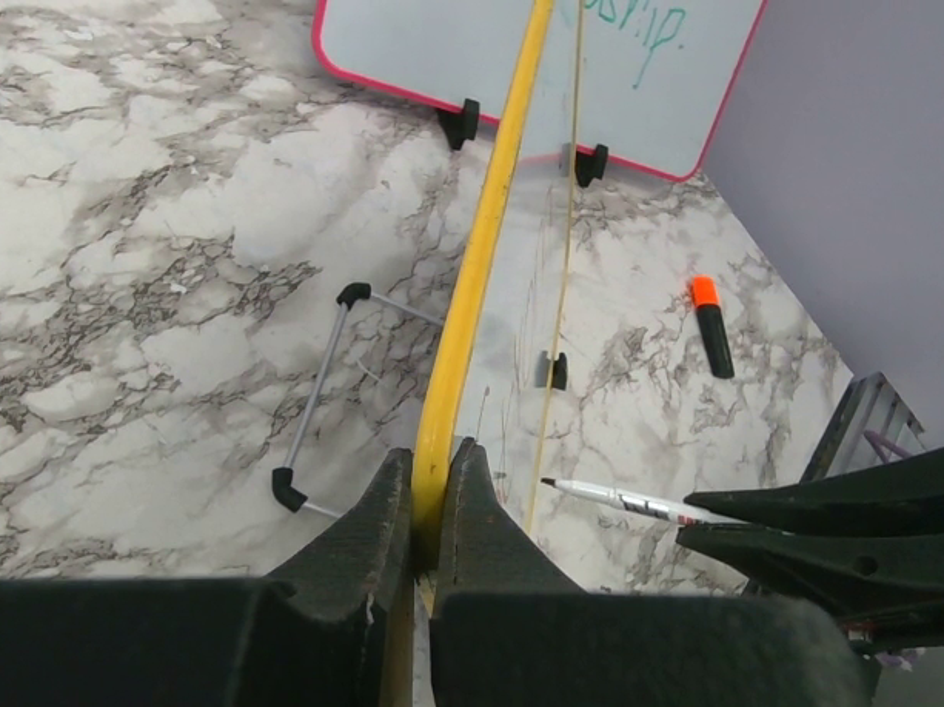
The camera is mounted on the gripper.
Is the whiteboard at x=430, y=50 on the left or right of the gripper as seen in the photo? left
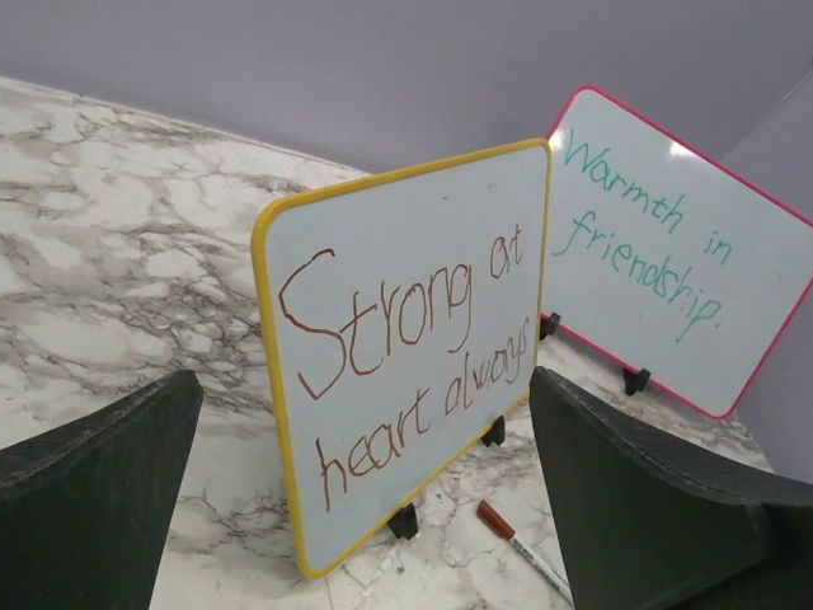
Is the marker on the left or right of the gripper as seen in the photo? right
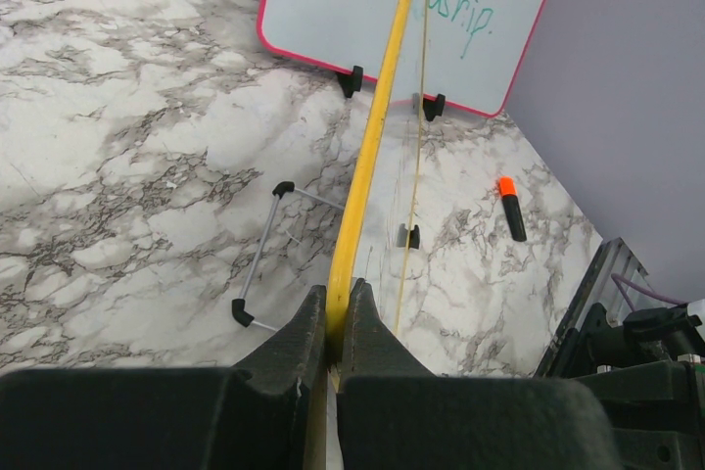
Is the whiteboard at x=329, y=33 on the left or right of the gripper as seen in the photo? left
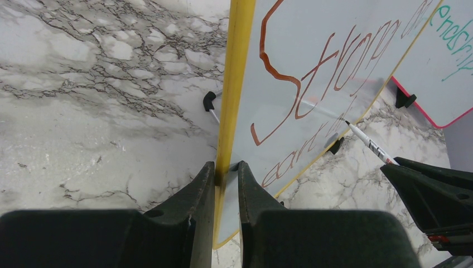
Is the marker at x=375, y=148 on the left or right of the gripper as seen in the photo? right
